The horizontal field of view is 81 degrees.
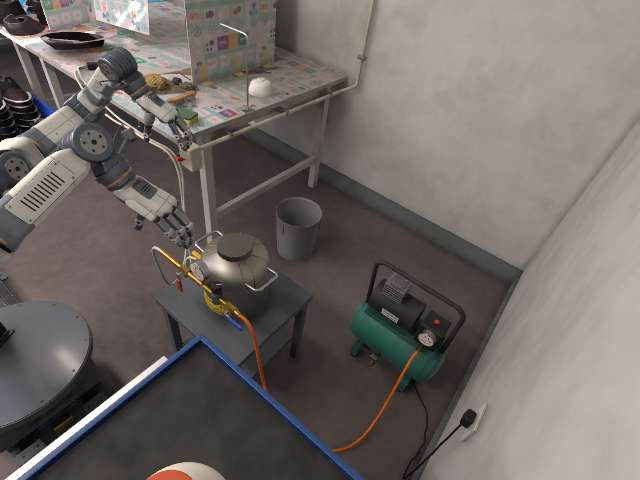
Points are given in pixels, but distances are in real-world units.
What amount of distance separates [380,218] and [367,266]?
447 millimetres

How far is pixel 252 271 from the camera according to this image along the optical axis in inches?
43.30

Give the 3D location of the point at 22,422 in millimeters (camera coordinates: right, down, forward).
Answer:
(-871, 534, 1088)

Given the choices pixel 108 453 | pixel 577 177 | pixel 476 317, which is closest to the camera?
pixel 108 453

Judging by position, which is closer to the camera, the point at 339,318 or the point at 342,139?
the point at 339,318

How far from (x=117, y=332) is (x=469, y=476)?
143.8 cm

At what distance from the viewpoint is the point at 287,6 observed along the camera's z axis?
2.115m

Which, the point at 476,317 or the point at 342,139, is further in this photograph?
the point at 342,139

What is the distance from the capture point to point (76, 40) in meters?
1.880

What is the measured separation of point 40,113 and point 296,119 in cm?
160.6

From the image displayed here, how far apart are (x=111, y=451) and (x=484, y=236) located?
2.007 m

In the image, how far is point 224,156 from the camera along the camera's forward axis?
2.660 meters

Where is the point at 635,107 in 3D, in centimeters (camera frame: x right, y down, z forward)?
(119.5, -50.2, 140.8)

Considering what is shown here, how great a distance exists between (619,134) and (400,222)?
115.9cm

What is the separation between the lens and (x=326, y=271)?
1991 millimetres

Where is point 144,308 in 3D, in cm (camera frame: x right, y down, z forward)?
(-79.6, 31.1, 168.5)

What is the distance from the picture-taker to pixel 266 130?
2726mm

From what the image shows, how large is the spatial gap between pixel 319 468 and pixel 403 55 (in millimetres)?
1881

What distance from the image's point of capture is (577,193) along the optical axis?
5.483ft

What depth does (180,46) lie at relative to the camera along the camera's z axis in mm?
2060

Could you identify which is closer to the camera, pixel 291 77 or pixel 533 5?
pixel 533 5

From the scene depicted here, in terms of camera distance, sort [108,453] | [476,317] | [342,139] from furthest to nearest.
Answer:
1. [342,139]
2. [476,317]
3. [108,453]

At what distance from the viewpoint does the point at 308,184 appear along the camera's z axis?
99.31 inches
